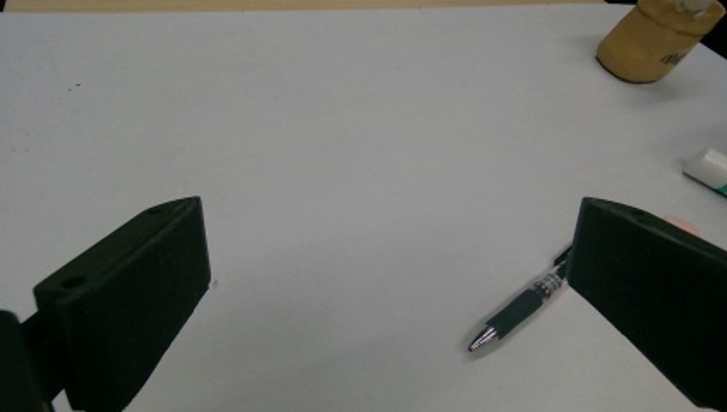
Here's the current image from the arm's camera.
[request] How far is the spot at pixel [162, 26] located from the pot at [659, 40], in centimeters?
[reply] 47 centimeters
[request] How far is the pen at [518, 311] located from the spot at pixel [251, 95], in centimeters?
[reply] 23 centimeters
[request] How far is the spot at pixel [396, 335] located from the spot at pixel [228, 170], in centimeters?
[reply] 14 centimeters
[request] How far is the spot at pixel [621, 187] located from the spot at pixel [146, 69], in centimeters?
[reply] 38 centimeters
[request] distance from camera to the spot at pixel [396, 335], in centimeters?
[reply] 19 centimeters
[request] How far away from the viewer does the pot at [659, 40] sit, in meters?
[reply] 0.37 meters
